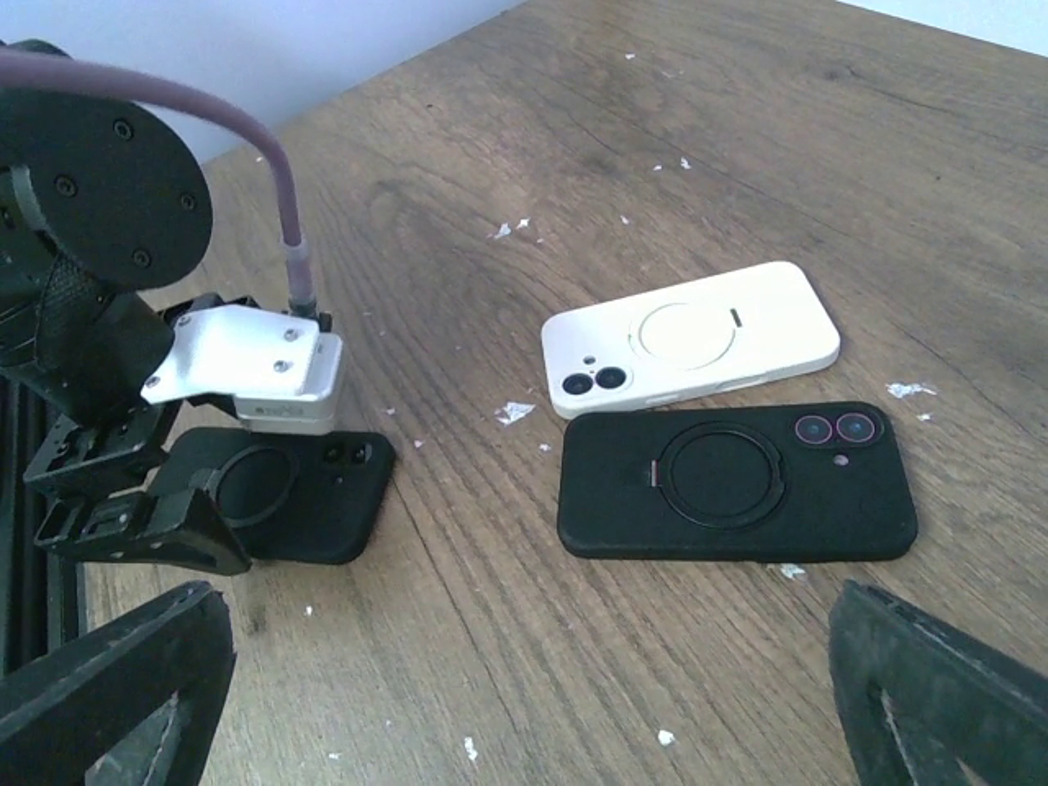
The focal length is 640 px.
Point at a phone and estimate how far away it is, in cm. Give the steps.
Location: (729, 331)
Edges: (548, 373), (824, 309)
Span in pixels = √((824 - 548)² + (373 - 309)²) = 283 px
Real span ≈ 14.9 cm
Depth = focal length × real span / span in pixels = 640 × 14.9 / 283 = 33.7 cm
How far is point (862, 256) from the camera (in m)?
0.367
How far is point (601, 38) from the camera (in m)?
0.614
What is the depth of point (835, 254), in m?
0.373
